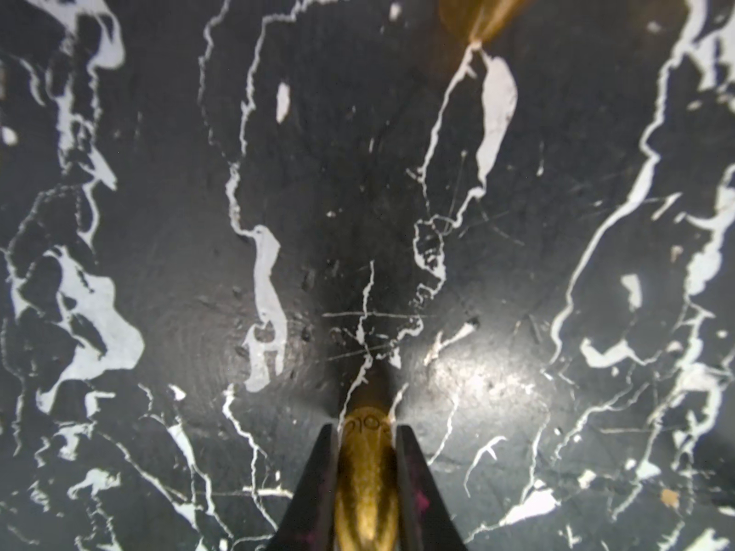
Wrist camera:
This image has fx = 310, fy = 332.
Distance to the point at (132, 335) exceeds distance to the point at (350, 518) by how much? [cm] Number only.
3.4
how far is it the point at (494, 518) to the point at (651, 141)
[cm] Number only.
12.8
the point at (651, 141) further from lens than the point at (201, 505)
no
